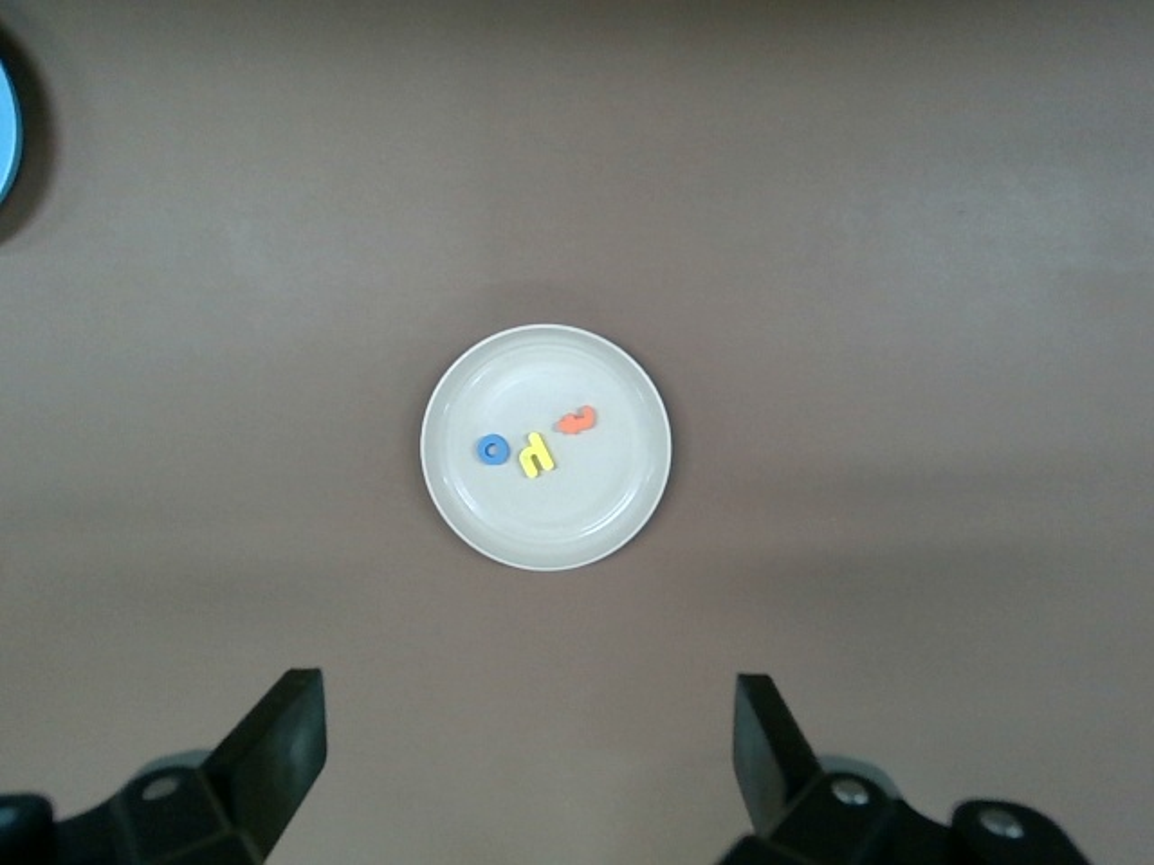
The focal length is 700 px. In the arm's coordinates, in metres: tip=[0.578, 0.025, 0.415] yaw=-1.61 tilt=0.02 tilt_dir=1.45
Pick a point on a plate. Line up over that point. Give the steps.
Plate: at (547, 442)
Where the gripper would land: (573, 450)
Gap right in the picture ~ -0.021 m
Gap up in the picture ~ 0.006 m
Picture right, in the arm's axes = (cos(yaw), sin(yaw)) = (cos(-1.61), sin(-1.61)) = (-0.039, -0.999)
Picture up, in the arm's axes = (-sin(yaw), cos(yaw)) = (0.999, -0.039)
Move = gap right * picture right + gap up * picture up = -0.021 * (-0.039, -0.999) + 0.006 * (0.999, -0.039) = (0.007, 0.021) m
Goal = tip + move = (0.578, 0.025) + (0.007, 0.021) = (0.585, 0.046) m
Distance to move = sqrt(0.007**2 + 0.021**2) = 0.022 m
Lined up before moving (within 0.02 m)? 0.022 >= 0.02, so no
